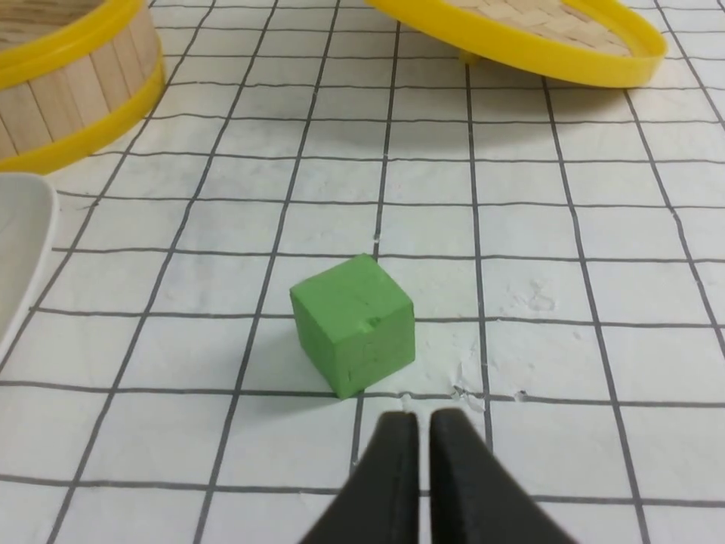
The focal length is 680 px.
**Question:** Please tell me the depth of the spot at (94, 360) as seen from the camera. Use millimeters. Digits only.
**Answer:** 288

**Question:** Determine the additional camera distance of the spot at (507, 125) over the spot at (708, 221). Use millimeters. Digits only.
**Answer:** 74

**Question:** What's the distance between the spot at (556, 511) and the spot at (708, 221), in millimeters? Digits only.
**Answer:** 183

